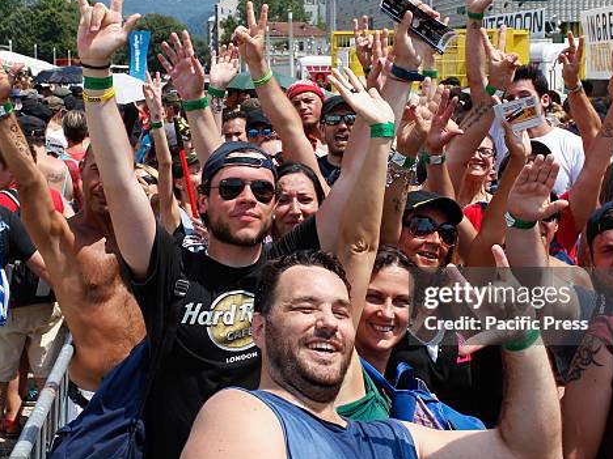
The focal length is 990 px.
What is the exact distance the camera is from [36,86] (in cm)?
2244

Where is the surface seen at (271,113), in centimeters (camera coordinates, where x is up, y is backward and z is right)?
(64, -540, -19)

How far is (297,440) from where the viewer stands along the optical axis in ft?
8.79

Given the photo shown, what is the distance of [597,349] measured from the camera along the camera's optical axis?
3233 millimetres

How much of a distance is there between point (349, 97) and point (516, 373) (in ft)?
4.35

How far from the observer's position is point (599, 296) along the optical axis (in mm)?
3774

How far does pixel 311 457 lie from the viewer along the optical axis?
8.77ft

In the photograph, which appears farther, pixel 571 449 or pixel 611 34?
pixel 611 34

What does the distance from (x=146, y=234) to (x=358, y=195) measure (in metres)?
0.77

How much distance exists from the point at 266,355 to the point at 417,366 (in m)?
0.97

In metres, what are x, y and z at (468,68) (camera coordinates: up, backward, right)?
(0.98, -5.97, 0.99)

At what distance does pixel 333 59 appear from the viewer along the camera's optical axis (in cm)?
1895

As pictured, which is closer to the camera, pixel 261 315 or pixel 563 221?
pixel 261 315

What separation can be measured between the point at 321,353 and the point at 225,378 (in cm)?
69

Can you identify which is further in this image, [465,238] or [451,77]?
[451,77]

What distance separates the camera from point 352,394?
320cm

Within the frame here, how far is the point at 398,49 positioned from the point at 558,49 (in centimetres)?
1512

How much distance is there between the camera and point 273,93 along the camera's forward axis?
5.41 metres

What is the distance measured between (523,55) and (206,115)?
11.7 m

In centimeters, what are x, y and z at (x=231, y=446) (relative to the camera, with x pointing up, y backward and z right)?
(-56, -257, -19)

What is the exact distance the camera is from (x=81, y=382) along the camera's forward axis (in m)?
4.51

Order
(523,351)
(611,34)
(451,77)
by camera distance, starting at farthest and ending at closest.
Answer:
(451,77) → (611,34) → (523,351)

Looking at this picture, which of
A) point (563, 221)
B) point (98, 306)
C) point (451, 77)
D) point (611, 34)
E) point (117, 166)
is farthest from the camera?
point (451, 77)
